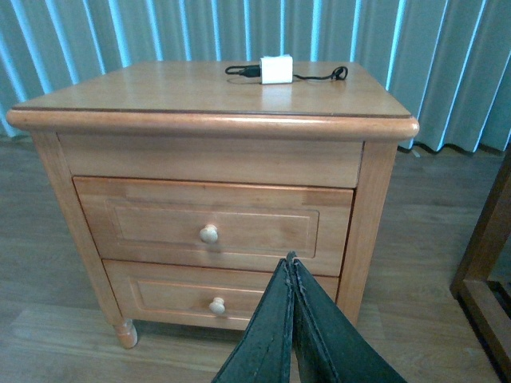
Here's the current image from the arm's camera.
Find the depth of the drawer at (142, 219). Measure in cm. About 45.0cm.
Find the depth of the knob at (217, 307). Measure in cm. About 51.0cm.
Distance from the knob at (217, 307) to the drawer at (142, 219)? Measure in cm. I get 18.6cm.
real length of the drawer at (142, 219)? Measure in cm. 36.7cm.
